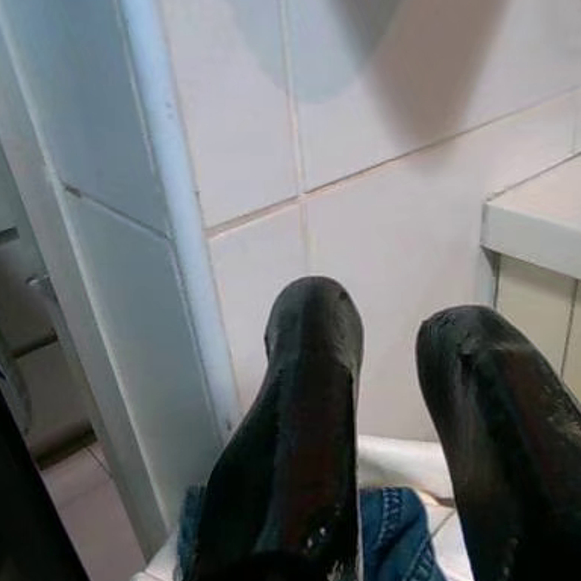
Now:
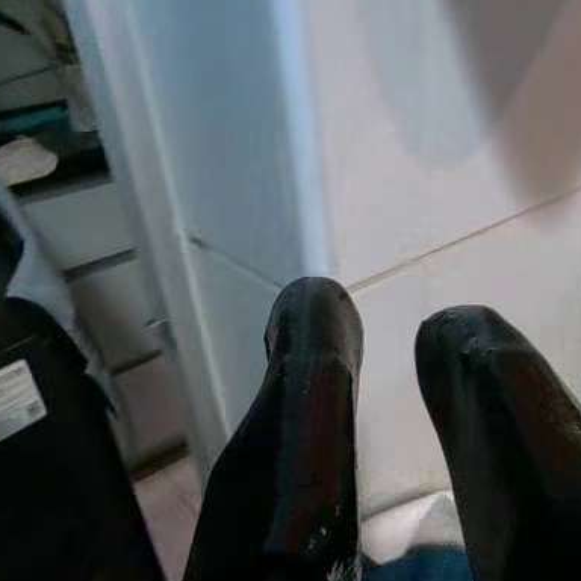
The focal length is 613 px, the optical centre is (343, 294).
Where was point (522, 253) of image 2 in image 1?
[407, 197]
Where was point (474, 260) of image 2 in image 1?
[355, 203]
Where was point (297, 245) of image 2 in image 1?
[159, 183]
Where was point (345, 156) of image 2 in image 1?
[202, 86]
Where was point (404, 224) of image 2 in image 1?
[275, 162]
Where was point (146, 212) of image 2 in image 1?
[12, 159]
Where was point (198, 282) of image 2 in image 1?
[77, 233]
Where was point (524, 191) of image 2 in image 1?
[404, 132]
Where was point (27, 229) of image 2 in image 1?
out of view
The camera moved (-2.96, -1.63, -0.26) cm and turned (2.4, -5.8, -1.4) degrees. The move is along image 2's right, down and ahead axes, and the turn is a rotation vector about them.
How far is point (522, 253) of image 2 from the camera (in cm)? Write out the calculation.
In image 1: (407, 197)
Lens distortion: small
With the camera's turn undone = (407, 197) rotated by (-2.4, 5.8, 1.4) degrees = (472, 224)
Parallax in x = 472 - 522 = -50 px
Pixels from centre = 472 - 343 = 129 px
Depth = (focal length * move right - pixels from centre * move ahead) / parallax = (613 * (-2.96) - 129 * (-0.26)) / (-50) = (-1814.48 - (-33.54)) / (-50) = -1780.94 / (-50) = 35.6 cm
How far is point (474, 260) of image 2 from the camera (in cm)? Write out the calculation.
In image 1: (355, 203)
Lens distortion: small
With the camera's turn undone = (355, 203) rotated by (-2.4, 5.8, 1.4) degrees = (419, 230)
Parallax in x = 419 - 474 = -55 px
Pixels from centre = 419 - 343 = 76 px
Depth = (focal length * move right - pixels from centre * move ahead) / parallax = (613 * (-2.96) - 76 * (-0.26)) / (-55) = (-1814.48 - (-19.76)) / (-55) = -1794.72 / (-55) = 32.6 cm
